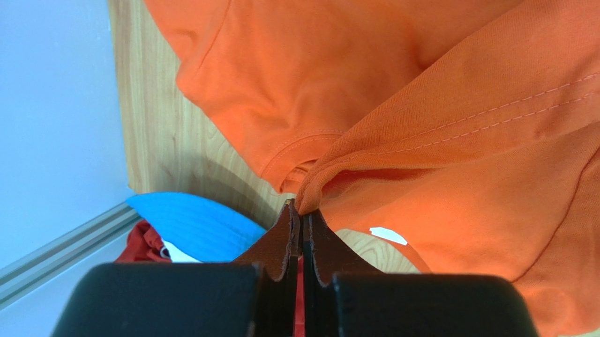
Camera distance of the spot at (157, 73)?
29.8 centimetres or so.
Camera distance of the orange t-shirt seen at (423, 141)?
15.0 centimetres or so.
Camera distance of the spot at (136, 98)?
33.6 centimetres or so.
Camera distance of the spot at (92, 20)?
28.7 centimetres or so.
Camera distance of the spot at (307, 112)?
22.0 centimetres or so.
